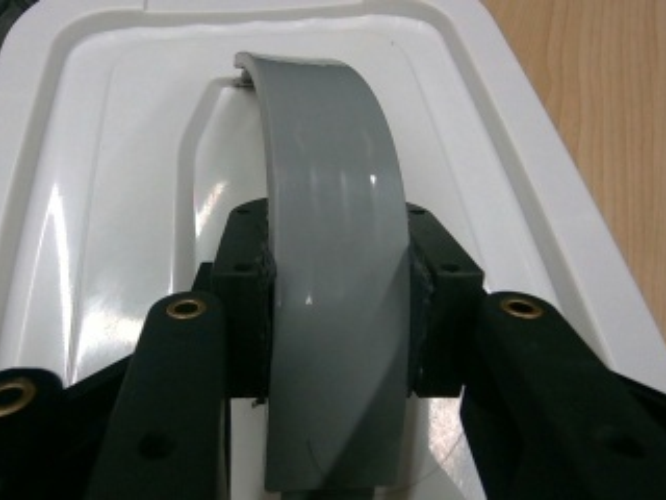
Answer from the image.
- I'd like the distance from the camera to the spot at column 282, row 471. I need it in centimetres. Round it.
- 9 cm or so.
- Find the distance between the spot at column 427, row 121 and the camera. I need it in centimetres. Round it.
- Somewhere near 27 cm.
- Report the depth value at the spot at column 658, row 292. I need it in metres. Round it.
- I'd say 0.26 m.
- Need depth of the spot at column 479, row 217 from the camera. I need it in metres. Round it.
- 0.24 m or so.
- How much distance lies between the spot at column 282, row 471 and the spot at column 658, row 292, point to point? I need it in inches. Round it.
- Roughly 10 in in a straight line.
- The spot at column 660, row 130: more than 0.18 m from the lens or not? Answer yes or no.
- Yes.
